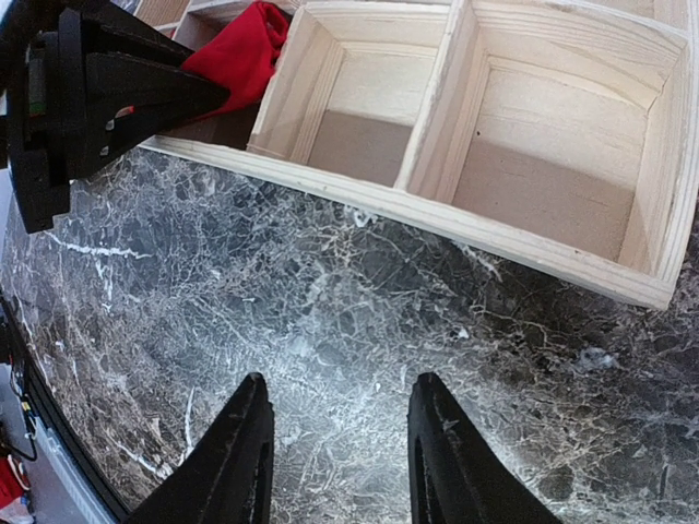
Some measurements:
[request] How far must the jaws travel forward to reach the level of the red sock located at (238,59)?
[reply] 11.5 centimeters
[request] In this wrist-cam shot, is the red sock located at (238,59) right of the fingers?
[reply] no
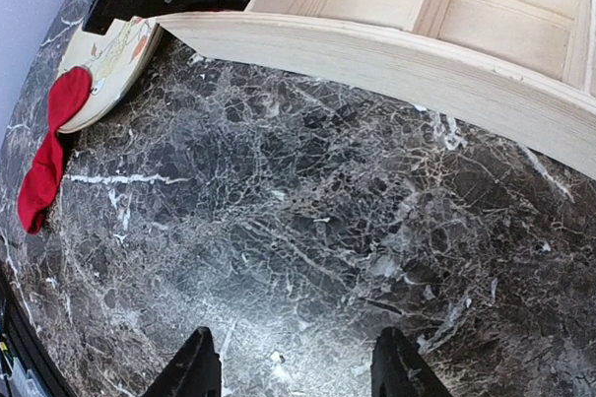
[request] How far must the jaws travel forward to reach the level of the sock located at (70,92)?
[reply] 26.1 centimeters
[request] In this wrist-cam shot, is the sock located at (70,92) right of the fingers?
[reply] no
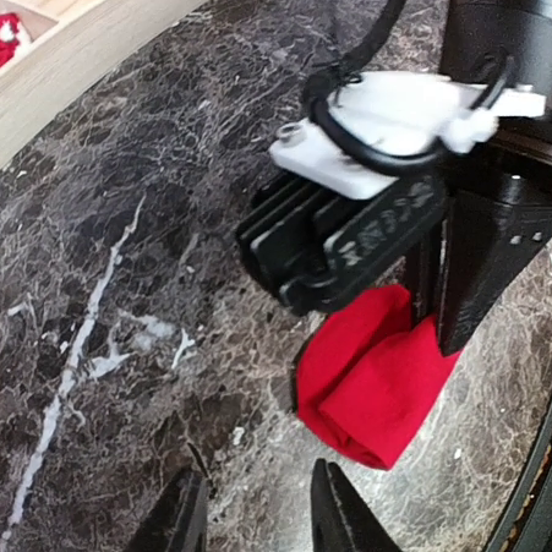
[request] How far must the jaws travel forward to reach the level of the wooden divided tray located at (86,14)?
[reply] 17.6 centimeters
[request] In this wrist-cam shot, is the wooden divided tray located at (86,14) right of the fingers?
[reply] no
